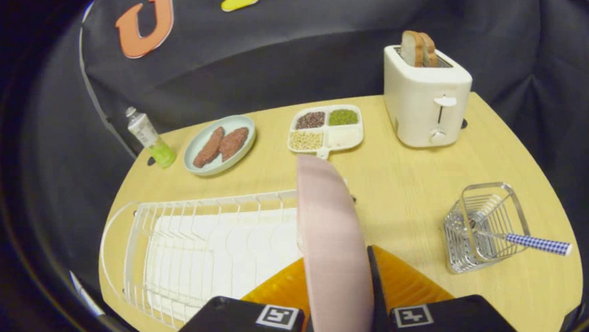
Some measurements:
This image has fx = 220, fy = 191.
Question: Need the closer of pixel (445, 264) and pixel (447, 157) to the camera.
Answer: That's pixel (445, 264).

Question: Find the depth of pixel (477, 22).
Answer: 32.9 centimetres.

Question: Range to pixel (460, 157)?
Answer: Pixel (460, 157) sits about 32.0 centimetres away.

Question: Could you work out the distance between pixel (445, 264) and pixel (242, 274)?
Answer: The distance is about 29.0 centimetres.

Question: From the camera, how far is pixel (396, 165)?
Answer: Roughly 35.3 centimetres from the viewpoint.

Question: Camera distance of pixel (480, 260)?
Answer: It's about 14.7 centimetres away.

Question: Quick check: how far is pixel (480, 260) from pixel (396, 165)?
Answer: Best guess: 24.1 centimetres.

